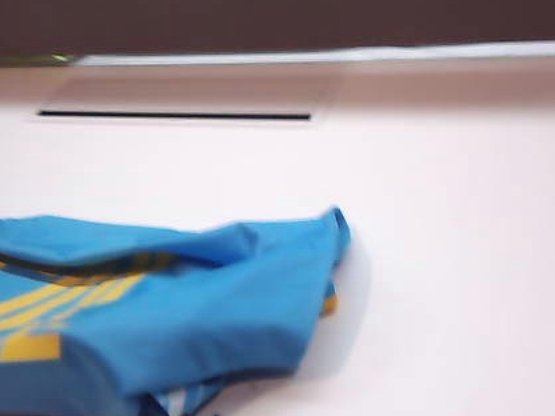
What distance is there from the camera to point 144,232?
1.726 feet

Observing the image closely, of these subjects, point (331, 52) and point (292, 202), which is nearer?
point (292, 202)

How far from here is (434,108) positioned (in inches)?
25.02

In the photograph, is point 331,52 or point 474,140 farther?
point 331,52

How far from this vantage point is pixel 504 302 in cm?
42.4

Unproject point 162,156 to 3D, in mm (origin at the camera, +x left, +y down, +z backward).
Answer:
(124, -55, -648)

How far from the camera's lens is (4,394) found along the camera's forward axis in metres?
0.371

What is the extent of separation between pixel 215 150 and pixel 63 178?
0.166m

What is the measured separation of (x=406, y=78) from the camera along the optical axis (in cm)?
69.4

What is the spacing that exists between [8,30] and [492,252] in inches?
28.19

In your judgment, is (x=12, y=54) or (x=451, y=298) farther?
(x=12, y=54)

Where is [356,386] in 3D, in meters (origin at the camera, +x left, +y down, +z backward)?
(-0.050, 0.113, -0.389)

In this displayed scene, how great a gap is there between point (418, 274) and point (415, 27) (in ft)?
1.101

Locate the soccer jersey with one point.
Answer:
[83,307]

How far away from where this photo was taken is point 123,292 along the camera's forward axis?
0.452m

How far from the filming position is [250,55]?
2.645ft

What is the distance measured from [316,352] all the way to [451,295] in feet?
0.347

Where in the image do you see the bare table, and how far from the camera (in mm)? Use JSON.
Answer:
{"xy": [495, 288], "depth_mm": 434}

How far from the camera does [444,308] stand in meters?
0.427
